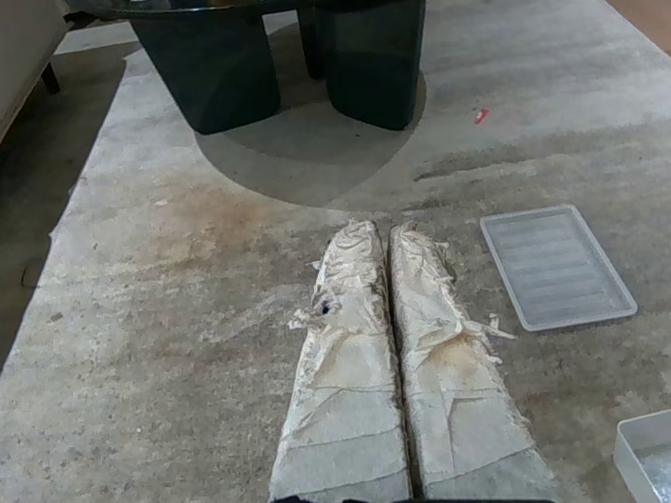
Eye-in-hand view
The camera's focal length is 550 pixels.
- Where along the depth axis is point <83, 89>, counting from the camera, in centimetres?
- roughly 174.6 cm
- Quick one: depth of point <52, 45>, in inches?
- roughly 62.7 in
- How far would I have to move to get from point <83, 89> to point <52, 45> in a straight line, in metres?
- roughly 0.175 m
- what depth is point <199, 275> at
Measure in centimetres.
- roughly 106.7 cm
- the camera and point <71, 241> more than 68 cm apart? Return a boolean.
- true
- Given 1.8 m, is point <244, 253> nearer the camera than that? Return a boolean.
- true
